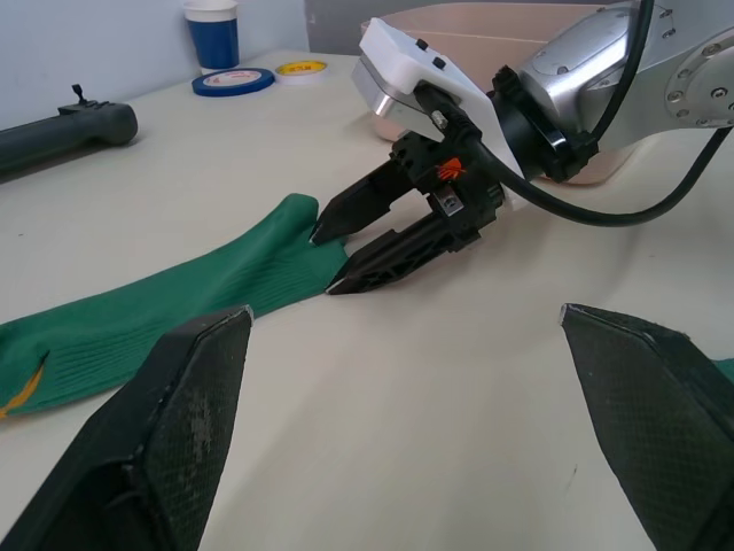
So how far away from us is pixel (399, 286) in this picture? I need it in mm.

252

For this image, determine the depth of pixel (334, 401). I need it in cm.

19.6

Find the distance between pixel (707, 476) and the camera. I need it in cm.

6.0

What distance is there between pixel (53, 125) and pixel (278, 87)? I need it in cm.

27.8

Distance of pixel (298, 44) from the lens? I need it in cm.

88.8

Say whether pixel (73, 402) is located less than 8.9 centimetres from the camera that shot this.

No.

